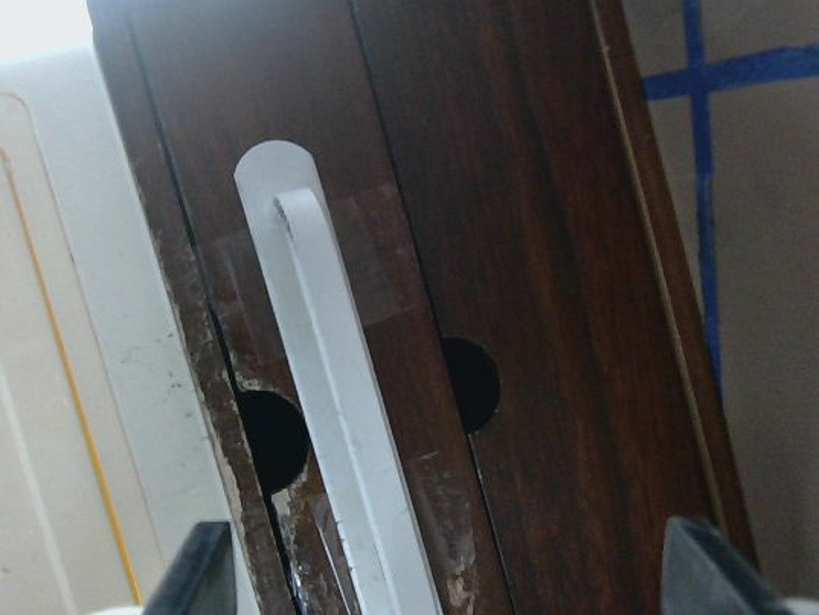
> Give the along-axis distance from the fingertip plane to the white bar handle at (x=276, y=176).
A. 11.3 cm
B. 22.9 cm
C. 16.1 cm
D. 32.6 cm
A
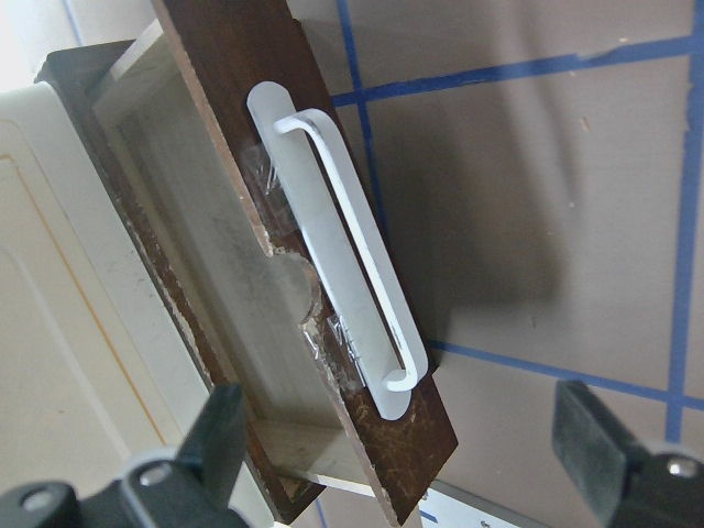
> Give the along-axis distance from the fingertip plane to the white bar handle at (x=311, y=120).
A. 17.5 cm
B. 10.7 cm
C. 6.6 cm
B
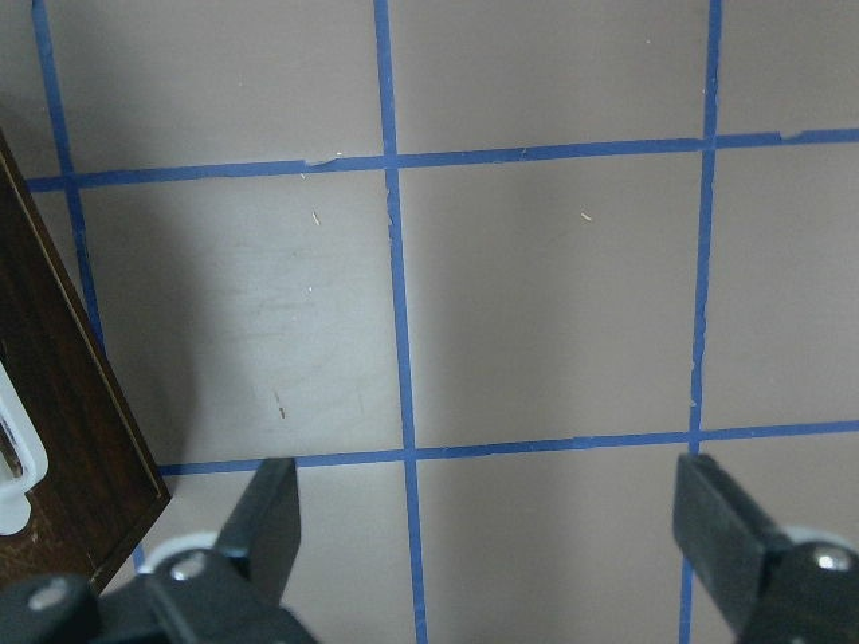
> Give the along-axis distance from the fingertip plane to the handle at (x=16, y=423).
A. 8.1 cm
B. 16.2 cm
B
